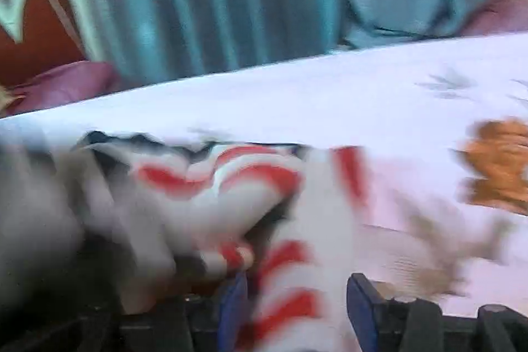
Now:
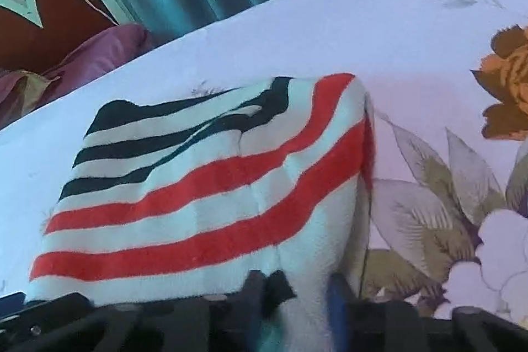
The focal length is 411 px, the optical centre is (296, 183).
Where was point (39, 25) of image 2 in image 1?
[16, 38]
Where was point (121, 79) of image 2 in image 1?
[112, 105]
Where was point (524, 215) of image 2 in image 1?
[494, 262]
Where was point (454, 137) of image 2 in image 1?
[437, 200]
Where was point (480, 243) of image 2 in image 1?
[458, 281]
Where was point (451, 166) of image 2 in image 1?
[433, 221]
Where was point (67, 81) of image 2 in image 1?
[31, 102]
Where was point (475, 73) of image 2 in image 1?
[455, 152]
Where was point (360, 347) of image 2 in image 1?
on the gripper
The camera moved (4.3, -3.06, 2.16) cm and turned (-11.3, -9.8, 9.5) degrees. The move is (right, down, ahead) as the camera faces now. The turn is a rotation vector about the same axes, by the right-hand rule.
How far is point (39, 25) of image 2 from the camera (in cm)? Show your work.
Match in image 1: (16, 38)
Lens distortion: too large to triangulate
Estimated depth: about 138.6 cm
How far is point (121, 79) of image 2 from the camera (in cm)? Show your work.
Match in image 1: (112, 105)
Lens distortion: too large to triangulate
Estimated depth: about 43.5 cm
